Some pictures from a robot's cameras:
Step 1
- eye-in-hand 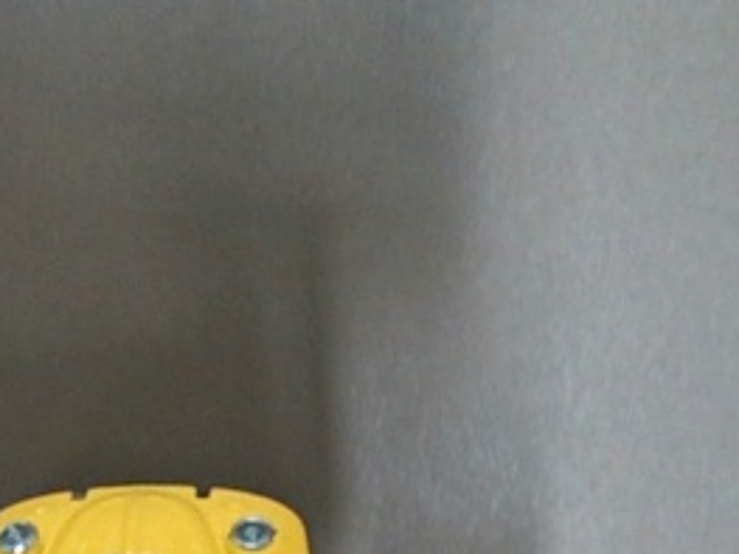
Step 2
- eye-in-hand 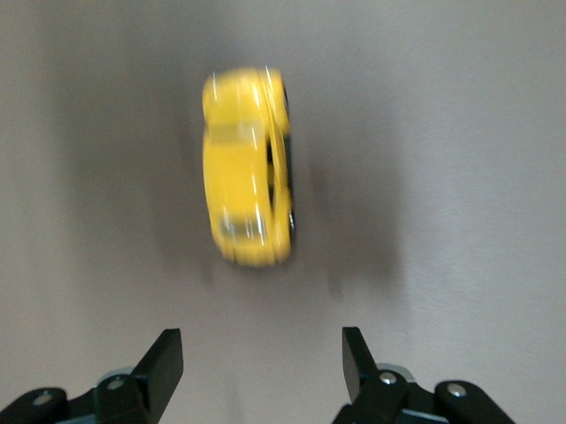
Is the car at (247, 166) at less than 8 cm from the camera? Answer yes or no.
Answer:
no
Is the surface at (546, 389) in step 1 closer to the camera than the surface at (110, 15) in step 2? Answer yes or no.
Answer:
yes
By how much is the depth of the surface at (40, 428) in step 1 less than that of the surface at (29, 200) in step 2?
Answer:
8.8 cm
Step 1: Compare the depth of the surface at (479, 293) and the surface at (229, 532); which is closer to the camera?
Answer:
the surface at (229, 532)
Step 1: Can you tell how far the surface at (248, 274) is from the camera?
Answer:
14.8 cm
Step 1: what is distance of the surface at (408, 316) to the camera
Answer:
15.0 cm
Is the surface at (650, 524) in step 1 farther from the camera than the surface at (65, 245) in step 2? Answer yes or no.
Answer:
no
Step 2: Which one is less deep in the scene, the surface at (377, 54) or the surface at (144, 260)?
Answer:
the surface at (377, 54)
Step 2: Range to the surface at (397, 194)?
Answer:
18.5 cm
